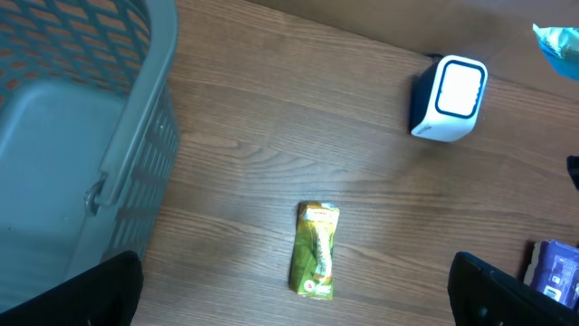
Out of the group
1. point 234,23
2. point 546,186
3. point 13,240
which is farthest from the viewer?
point 546,186

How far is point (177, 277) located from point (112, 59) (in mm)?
300

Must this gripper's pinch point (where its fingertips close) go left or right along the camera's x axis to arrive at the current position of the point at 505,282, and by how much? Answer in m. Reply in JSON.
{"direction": "right", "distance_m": 0.051}

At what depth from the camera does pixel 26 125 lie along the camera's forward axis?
16.37 inches

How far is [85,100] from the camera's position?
0.43m

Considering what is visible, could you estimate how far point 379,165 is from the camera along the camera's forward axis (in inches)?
19.81

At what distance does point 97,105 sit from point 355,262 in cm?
46.4

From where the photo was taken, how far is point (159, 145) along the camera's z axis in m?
0.31

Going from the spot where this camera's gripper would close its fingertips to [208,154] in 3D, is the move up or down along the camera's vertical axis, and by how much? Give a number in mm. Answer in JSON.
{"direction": "up", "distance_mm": 49}

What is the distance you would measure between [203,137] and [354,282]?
1.083 ft

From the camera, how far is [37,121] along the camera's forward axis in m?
0.42

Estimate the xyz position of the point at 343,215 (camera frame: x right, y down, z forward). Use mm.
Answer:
(84, 83, 478)

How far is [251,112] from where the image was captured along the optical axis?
483mm

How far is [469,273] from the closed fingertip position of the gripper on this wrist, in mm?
52

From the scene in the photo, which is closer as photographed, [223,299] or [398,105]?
[223,299]

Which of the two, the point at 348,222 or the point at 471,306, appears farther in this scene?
the point at 348,222

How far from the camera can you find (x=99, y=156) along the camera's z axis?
0.42 m

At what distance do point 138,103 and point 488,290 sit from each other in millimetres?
197

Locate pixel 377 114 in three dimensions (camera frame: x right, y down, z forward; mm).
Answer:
(153, -88, 519)

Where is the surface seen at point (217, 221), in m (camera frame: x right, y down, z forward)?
(-0.112, 0.087, 0.445)

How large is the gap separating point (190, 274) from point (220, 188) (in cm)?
13.2

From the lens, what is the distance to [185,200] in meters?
0.44

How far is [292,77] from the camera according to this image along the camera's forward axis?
1.658 ft

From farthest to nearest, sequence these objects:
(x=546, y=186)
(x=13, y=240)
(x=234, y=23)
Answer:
(x=546, y=186) → (x=234, y=23) → (x=13, y=240)

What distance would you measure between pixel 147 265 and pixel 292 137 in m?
0.29

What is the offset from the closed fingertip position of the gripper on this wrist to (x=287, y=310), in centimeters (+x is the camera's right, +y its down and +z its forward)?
(-0.5, 18.5, 34.4)
